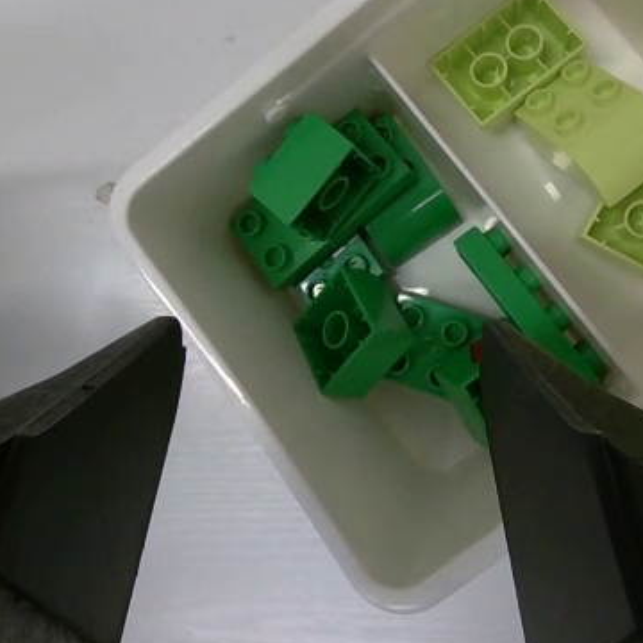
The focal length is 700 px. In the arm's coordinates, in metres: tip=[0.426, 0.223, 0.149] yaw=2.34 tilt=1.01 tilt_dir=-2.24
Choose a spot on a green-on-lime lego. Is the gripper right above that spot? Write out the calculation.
Green-on-lime lego: at (515, 50)
Going straight down, the gripper lands at: (387, 336)
Gap right in the picture ~ 0.043 m
Gap up in the picture ~ 0.105 m
Picture right, in the arm's axes = (cos(yaw), sin(yaw)) = (cos(2.34), sin(2.34)) = (-0.696, 0.718)
Picture up, in the arm's axes = (-sin(yaw), cos(yaw)) = (-0.718, -0.696)
Move = gap right * picture right + gap up * picture up = 0.043 * (-0.696, 0.718) + 0.105 * (-0.718, -0.696) = (-0.105, -0.042) m
New position = tip + move = (0.426, 0.223) + (-0.105, -0.042) = (0.321, 0.181) m
Length of the move = sqrt((-0.105)**2 + (-0.042)**2) = 0.113 m
Lined up (within 0.02 m)? 0.113 >= 0.02, so no
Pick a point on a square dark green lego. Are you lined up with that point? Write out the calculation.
Square dark green lego: at (317, 175)
Going straight down, the gripper lands at: (387, 336)
Gap right in the picture ~ -0.017 m
Gap up in the picture ~ 0.047 m
Picture right, in the arm's axes = (cos(yaw), sin(yaw)) = (cos(2.34), sin(2.34)) = (-0.696, 0.718)
Picture up, in the arm's axes = (-sin(yaw), cos(yaw)) = (-0.718, -0.696)
Move = gap right * picture right + gap up * picture up = -0.017 * (-0.696, 0.718) + 0.047 * (-0.718, -0.696) = (-0.022, -0.045) m
New position = tip + move = (0.426, 0.223) + (-0.022, -0.045) = (0.404, 0.178) m
Length of the move = sqrt((-0.022)**2 + (-0.045)**2) = 0.050 m
Lined up (within 0.02 m)? 0.050 >= 0.02, so no
